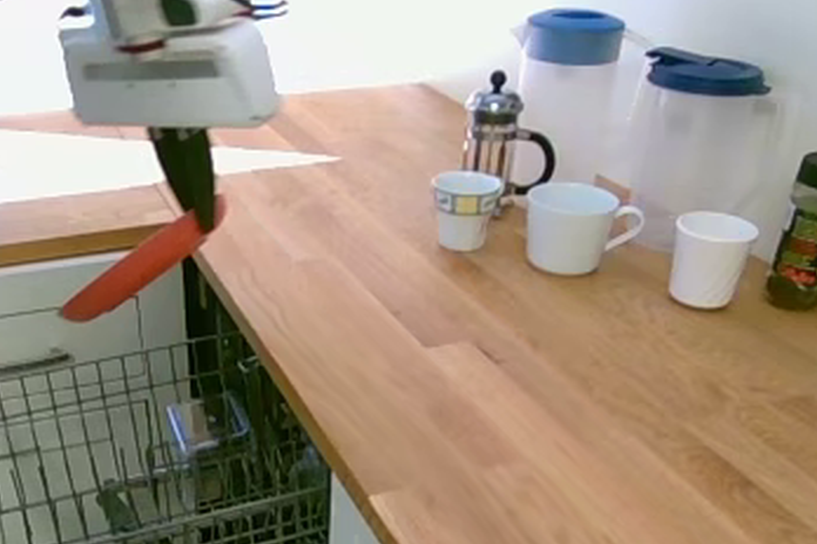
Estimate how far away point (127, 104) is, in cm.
74.8
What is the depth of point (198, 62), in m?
0.69
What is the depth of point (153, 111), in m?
0.74
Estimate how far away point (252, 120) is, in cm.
68.8
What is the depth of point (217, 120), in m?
0.71
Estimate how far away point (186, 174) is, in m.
0.77
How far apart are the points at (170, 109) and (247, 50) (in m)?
0.10
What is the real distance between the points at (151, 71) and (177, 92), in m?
0.03
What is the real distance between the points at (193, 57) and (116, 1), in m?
0.07
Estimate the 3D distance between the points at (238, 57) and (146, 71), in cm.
10.1
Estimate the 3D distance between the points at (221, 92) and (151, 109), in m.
0.08
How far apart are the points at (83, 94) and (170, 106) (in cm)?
9.5
